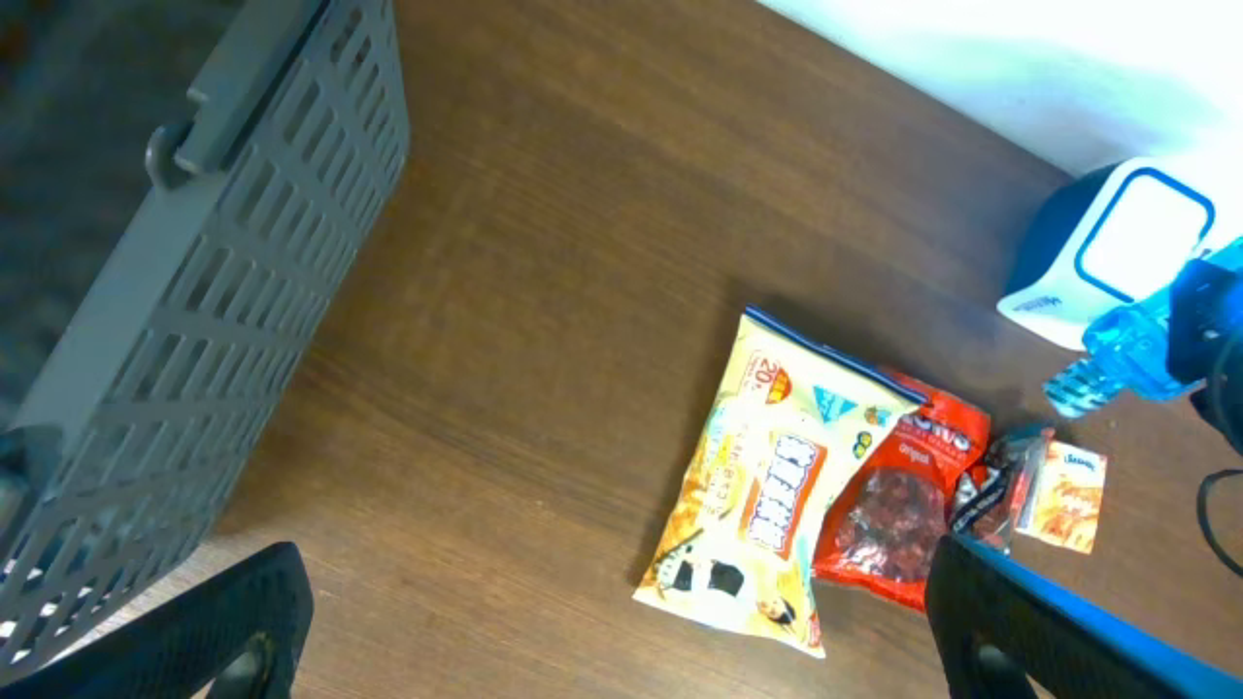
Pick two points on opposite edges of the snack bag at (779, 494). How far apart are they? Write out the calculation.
Actual size ~ 20.5 cm
Edge pixels: (726, 630), (835, 352)
Size in pixels = sqrt((835 - 726)**2 + (630 - 352)**2) = 299 px
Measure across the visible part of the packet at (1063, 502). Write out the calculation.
Actual size ~ 7.3 cm
Edge pixels: (1052, 542), (1079, 449)
Size in pixels = sqrt((1079 - 1052)**2 + (542 - 449)**2) = 97 px
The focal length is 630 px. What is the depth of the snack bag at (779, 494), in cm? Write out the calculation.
Depth = focal length * actual size / size in pixels = 630 * 20.5 / 299 = 43.2 cm
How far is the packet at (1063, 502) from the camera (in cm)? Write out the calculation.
Depth = focal length * actual size / size in pixels = 630 * 7.3 / 97 = 47.4 cm
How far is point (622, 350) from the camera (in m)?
0.467
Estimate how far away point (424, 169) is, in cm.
46.1
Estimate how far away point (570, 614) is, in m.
0.444
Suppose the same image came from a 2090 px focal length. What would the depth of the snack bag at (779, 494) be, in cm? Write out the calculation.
Depth = focal length * actual size / size in pixels = 2090 * 20.5 / 299 = 143.3 cm
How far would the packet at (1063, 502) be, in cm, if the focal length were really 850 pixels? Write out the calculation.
Depth = focal length * actual size / size in pixels = 850 * 7.3 / 97 = 64.0 cm
